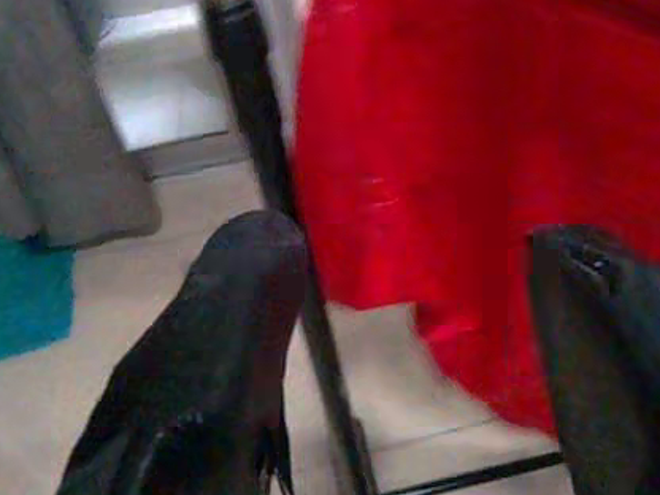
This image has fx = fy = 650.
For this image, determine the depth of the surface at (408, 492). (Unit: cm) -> 86.7 centimetres.
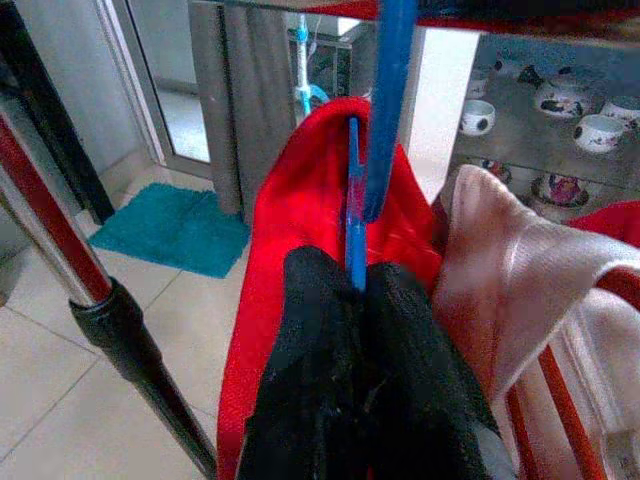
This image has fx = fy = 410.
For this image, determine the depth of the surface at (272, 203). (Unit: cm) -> 14.3 centimetres.
